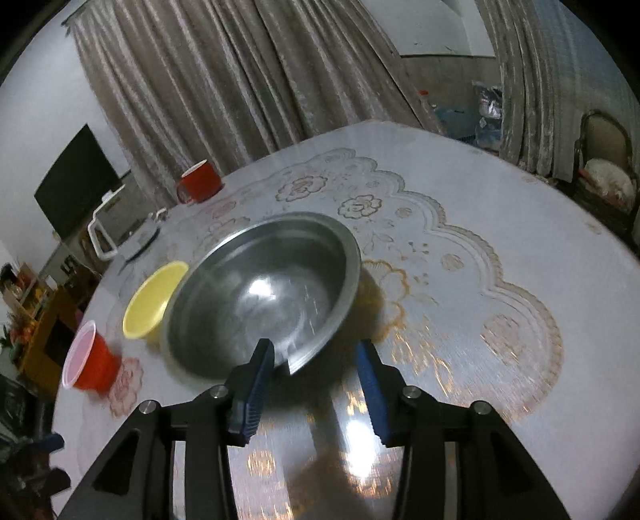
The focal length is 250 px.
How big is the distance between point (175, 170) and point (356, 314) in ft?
6.07

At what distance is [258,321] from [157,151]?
1.81 metres

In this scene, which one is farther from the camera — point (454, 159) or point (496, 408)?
point (454, 159)

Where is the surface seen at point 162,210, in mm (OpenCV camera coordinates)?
(-437, -198, 590)

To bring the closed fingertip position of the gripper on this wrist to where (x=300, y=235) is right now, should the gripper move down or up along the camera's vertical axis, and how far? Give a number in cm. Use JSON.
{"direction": "up", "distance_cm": 7.7}

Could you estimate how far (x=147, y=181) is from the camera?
1413 millimetres

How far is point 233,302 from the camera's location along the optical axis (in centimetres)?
23.5

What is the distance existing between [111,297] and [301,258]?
48.9 cm

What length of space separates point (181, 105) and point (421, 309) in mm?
1822

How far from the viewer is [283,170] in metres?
0.50

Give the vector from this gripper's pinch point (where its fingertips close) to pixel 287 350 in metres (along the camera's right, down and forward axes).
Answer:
(-0.024, 0.020, 0.063)

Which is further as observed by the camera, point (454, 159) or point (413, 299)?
point (454, 159)

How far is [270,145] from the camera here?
153.1 cm

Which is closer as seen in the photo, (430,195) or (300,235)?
(300,235)

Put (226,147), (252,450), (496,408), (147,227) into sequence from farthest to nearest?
(226,147) > (147,227) > (252,450) > (496,408)

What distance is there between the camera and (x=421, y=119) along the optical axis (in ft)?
4.11

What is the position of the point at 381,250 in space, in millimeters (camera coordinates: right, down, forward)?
(65, -28, 234)

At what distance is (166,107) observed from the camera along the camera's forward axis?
1131 mm

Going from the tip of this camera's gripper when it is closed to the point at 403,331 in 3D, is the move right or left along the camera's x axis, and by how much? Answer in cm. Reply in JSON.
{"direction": "right", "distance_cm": 6.4}

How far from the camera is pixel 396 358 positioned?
158 mm

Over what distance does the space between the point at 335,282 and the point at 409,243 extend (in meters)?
0.09

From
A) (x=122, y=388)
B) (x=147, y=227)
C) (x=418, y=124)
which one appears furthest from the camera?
(x=418, y=124)

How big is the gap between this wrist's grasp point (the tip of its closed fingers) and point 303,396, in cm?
5.6

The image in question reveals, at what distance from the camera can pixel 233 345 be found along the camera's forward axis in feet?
0.68

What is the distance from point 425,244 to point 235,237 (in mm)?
189

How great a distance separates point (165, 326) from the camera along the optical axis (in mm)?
181

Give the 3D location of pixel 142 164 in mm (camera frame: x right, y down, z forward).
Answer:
(-1262, -841, 1327)
